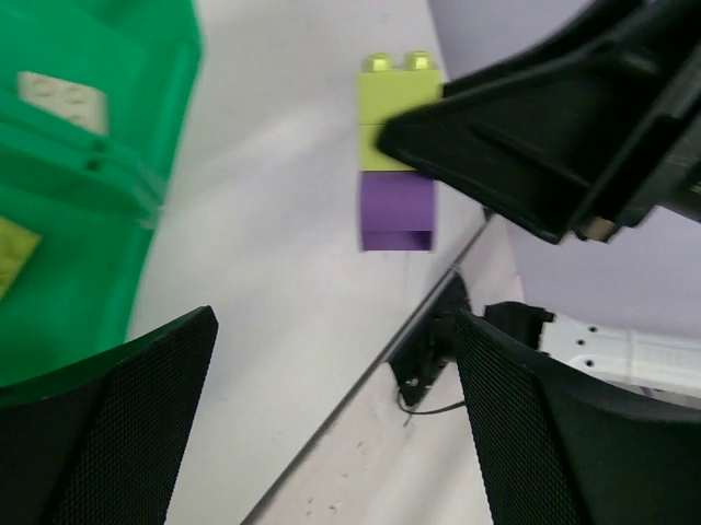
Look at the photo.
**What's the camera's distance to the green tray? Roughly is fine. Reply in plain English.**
Relative to the camera, the green tray sits at a depth of 0.23m.

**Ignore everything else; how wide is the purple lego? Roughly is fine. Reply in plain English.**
The purple lego measures 0.03m across.

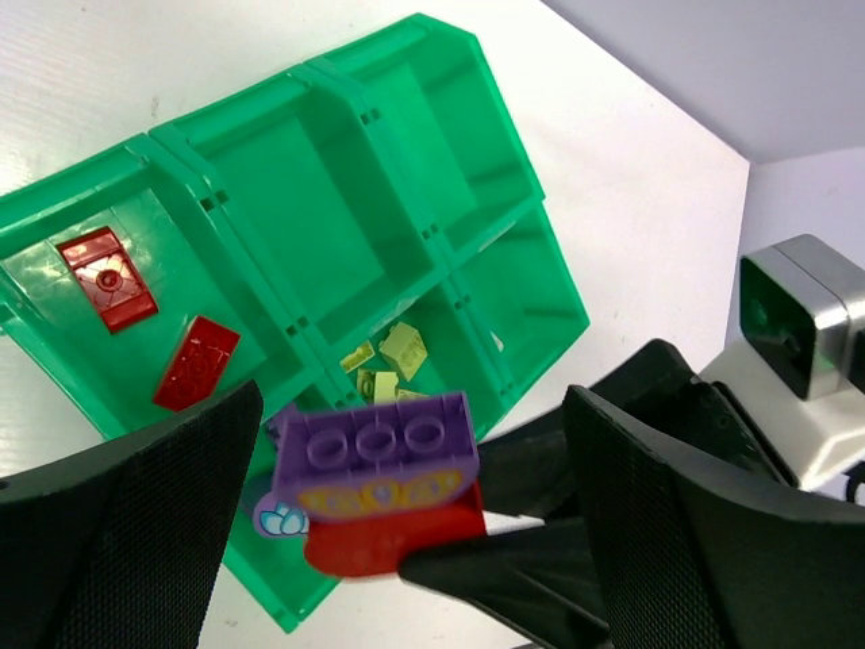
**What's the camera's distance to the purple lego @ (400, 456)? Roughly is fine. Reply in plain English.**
Relative to the camera, the purple lego @ (400, 456) sits at a depth of 0.17m.

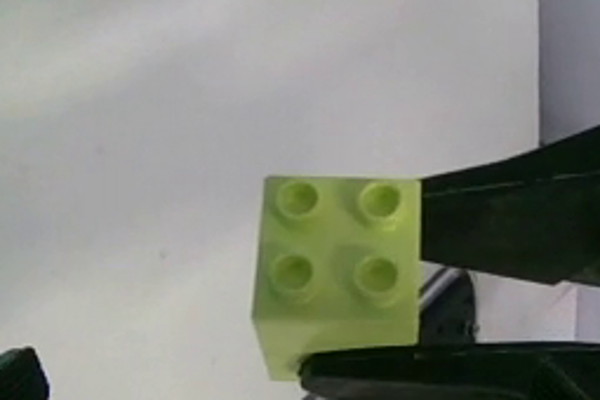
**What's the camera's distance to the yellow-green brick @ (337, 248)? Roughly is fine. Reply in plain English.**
Relative to the camera, the yellow-green brick @ (337, 248) sits at a depth of 0.18m.

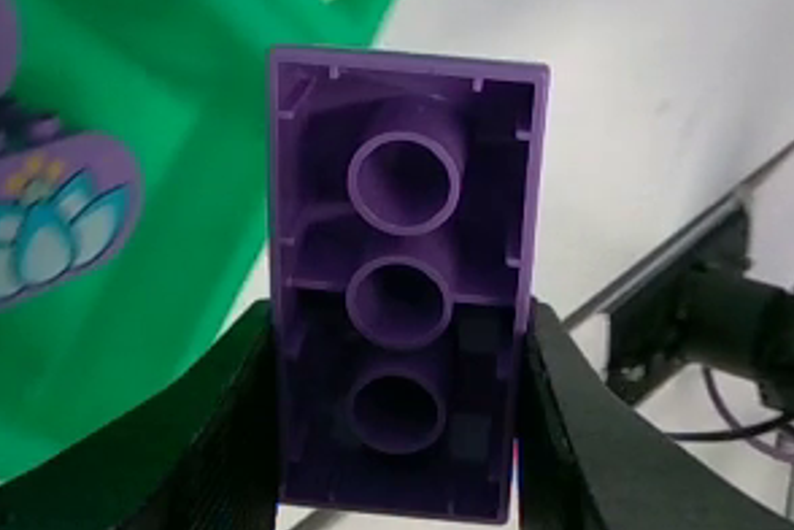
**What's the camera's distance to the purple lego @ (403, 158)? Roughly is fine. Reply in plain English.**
Relative to the camera, the purple lego @ (403, 158) sits at a depth of 0.13m.

